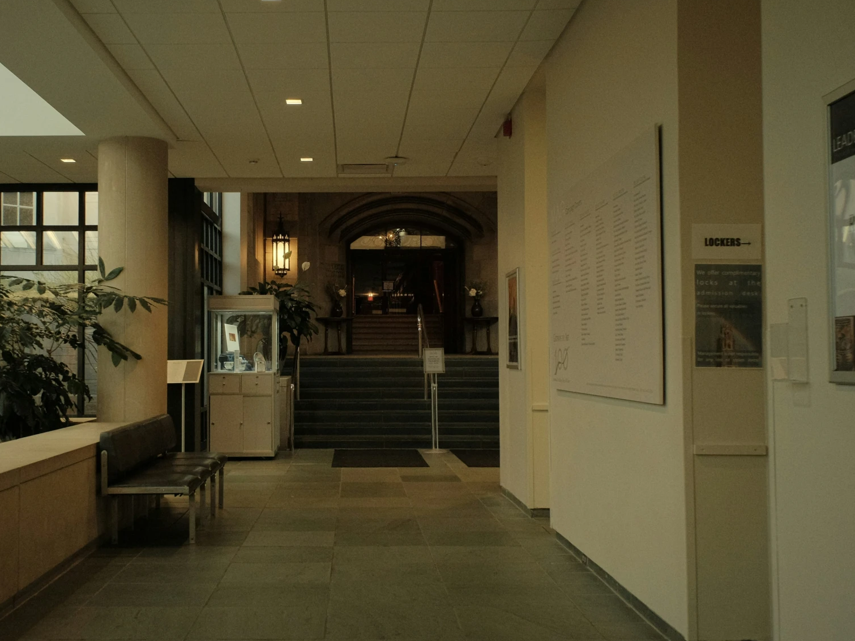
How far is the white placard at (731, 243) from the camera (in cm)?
391.8
